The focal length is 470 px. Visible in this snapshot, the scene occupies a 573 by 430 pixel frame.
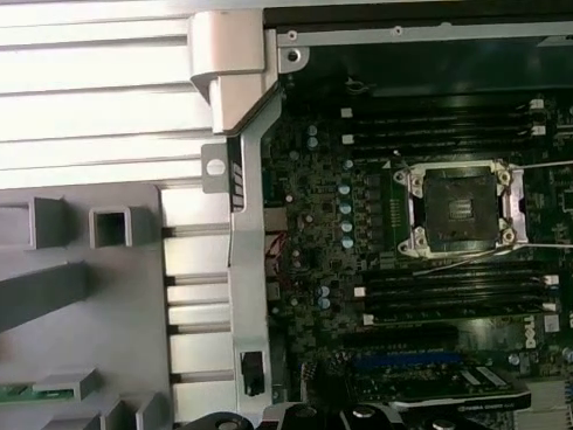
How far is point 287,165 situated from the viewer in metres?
0.362

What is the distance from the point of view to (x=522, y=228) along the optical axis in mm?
351

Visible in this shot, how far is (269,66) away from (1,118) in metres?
0.284

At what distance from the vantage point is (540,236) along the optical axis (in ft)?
1.190

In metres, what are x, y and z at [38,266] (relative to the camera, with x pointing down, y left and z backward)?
(0.042, 0.200, -0.376)

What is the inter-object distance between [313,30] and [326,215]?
0.173 metres

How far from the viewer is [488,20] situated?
0.212m

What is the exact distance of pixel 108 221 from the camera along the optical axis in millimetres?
353

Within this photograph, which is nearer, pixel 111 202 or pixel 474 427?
pixel 474 427

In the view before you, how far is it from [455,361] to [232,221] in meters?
0.223

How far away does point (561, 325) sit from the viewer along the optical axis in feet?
1.190

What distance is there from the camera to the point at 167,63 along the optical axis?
0.382 metres

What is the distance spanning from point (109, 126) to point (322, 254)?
20.3cm

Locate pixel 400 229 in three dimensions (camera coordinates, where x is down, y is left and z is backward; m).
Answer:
(0.011, -0.089, -0.361)

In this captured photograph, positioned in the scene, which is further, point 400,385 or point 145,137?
point 145,137

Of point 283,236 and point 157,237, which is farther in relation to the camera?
point 157,237

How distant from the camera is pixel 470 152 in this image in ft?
1.182
